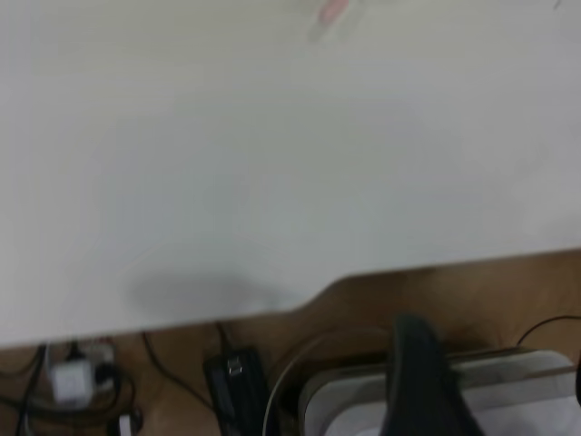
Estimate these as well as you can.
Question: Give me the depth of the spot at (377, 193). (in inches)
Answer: Roughly 20.0 inches

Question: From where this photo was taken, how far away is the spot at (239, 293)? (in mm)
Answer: Roughly 487 millimetres

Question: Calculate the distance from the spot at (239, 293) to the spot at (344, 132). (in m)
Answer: Roughly 0.175 metres

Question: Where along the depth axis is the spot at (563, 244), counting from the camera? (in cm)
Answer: Roughly 52.5 centimetres

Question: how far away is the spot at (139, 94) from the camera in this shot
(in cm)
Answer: Roughly 48.9 centimetres

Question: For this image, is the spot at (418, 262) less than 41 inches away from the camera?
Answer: Yes

